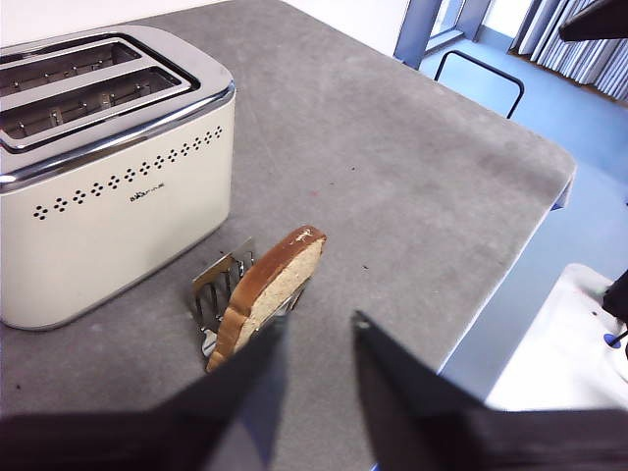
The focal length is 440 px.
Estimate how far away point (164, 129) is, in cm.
34.3
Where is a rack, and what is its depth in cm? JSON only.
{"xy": [219, 280], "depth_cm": 46.6}
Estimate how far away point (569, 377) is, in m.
0.468
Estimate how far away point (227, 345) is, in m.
0.347
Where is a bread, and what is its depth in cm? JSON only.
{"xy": [280, 280], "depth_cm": 32.6}
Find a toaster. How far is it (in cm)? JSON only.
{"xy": [109, 178], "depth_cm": 32.6}
